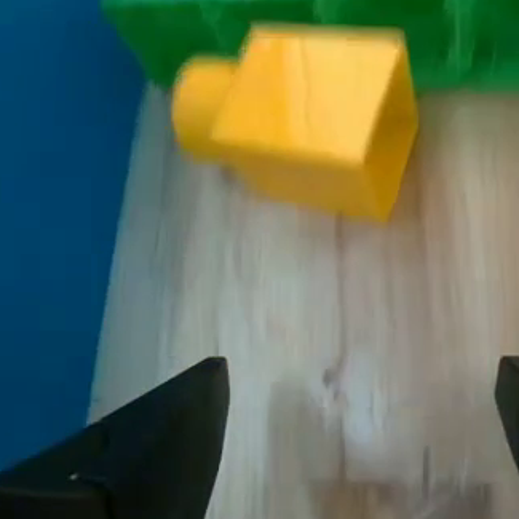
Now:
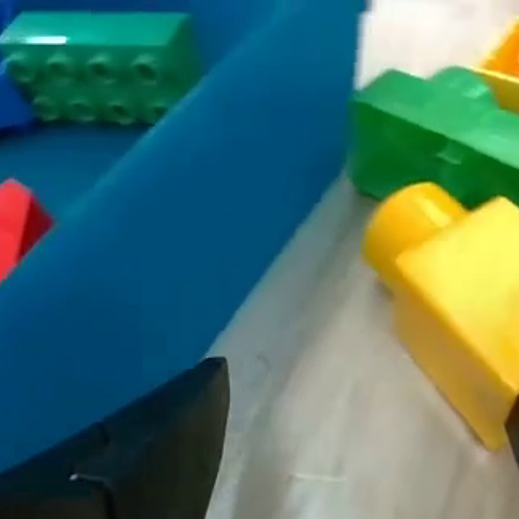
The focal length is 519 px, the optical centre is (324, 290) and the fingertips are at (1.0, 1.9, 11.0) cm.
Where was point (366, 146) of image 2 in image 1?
[149, 41]
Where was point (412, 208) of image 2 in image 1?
[197, 81]
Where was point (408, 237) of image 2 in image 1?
[209, 111]
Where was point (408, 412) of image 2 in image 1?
[285, 243]
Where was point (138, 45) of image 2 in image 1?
out of view
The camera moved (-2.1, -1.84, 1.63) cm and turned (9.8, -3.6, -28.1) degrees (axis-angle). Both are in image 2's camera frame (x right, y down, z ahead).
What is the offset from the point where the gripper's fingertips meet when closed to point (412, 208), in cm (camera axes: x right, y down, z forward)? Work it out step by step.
Same point in image 1: (197, 81)
Lens distortion: small
Corrected for the turn = (197, 81) rotated by (-9.8, 3.6, 28.1) degrees = (321, 152)
Parallax in x = 321 - 412 = -91 px
Pixels from centre = 321 - 324 = -3 px
Depth = (focal length × move right - pixels from centre × move ahead) / parallax = (519 × (-2.1) - (-3) × 1.63) / (-91) = (-1089.9 - (-4.89)) / (-91) = -1085.01 / (-91) = 11.9 cm
Right of the camera = (x - centre x) × depth / focal length = (412 - 324) × 11.9 / 519 = 2.0 cm
Down from the camera = (y - centre y) × depth / focal length = (208 - 290) × 11.9 / 519 = -1.9 cm
Offset = (right, down, depth) - fingertips = (2.0, -1.9, 11.9) - (1.0, 1.9, 11.0) = (1.0, -3.8, 0.9) cm
Between the fingers? no
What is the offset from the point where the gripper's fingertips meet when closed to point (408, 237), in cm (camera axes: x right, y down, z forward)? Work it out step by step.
Same point in image 1: (209, 111)
Lens distortion: small
Corrected for the turn = (209, 111) rotated by (-9.8, 3.6, 28.1) degrees = (318, 180)
Parallax in x = 318 - 408 = -90 px
Pixels from centre = 318 - 324 = -6 px
Depth = (focal length × move right - pixels from centre × move ahead) / parallax = (519 × (-2.1) - (-6) × 1.63) / (-90) = (-1089.9 - (-9.78)) / (-90) = -1080.12 / (-90) = 12.0 cm
Right of the camera = (x - centre x) × depth / focal length = (408 - 324) × 12.0 / 519 = 1.9 cm
Down from the camera = (y - centre y) × depth / focal length = (237 - 290) × 12.0 / 519 = -1.2 cm
Offset = (right, down, depth) - fingertips = (1.9, -1.2, 12.0) - (1.0, 1.9, 11.0) = (0.9, -3.1, 1.0) cm
Between the fingers? no
